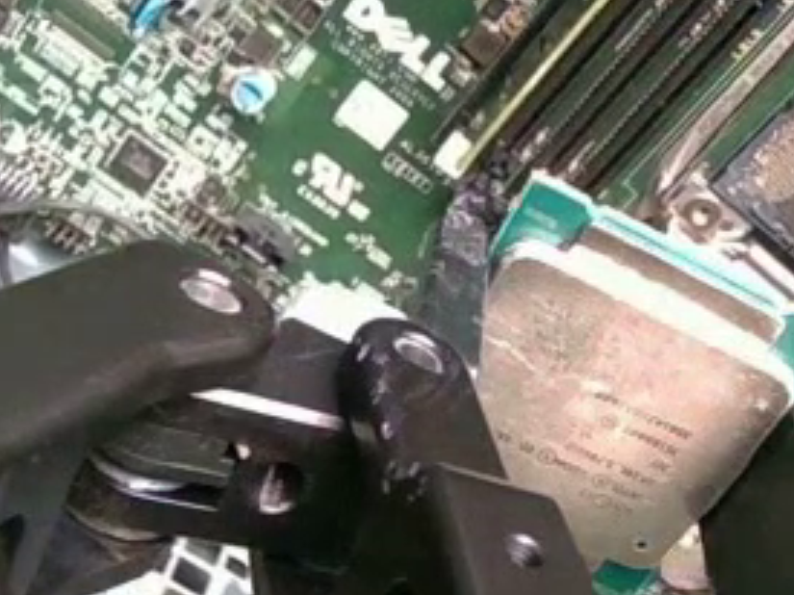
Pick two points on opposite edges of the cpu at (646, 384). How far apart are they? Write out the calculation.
Actual span ≈ 4.4 cm
Endpoints: (495, 247), (741, 471)
Span in the image = √((741 - 495)² + (471 - 247)²) = 333 px
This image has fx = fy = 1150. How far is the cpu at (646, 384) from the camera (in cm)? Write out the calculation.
Distance from the camera = focal length · actual span / span in the image = 1150 · 4.4 / 333 = 15.2 cm
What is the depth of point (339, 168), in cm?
26.9
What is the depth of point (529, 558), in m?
0.088
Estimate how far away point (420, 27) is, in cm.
25.0
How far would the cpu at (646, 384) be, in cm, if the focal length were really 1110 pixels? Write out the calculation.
Distance from the camera = focal length · actual span / span in the image = 1110 · 4.4 / 333 = 14.7 cm
